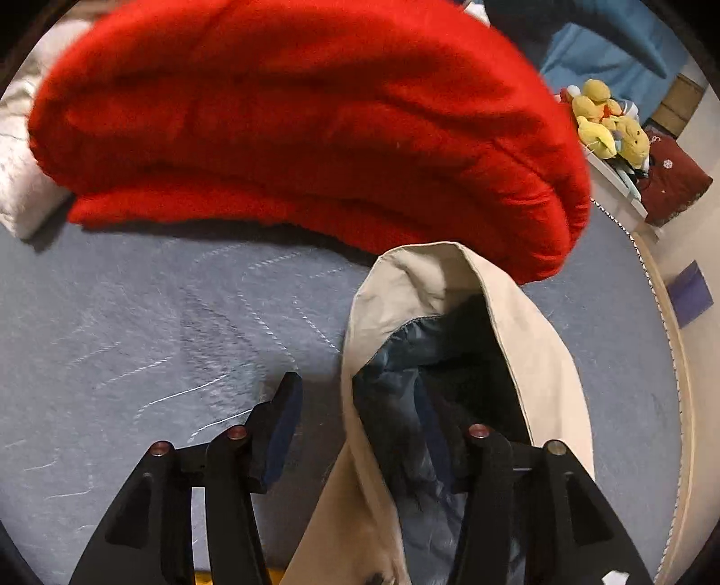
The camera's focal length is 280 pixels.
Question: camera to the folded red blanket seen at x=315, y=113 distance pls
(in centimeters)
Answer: The camera is 11.7 cm from the folded red blanket seen at x=315, y=113.

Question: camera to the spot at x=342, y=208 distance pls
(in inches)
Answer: About 7.8 in from the camera.

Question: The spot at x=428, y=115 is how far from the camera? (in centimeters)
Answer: It's about 11.1 cm away.

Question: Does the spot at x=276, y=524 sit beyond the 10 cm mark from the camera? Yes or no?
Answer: Yes

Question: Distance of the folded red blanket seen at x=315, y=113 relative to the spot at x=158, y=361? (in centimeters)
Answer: 21.0 cm or so.

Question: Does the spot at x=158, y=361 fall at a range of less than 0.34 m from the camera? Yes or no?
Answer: Yes

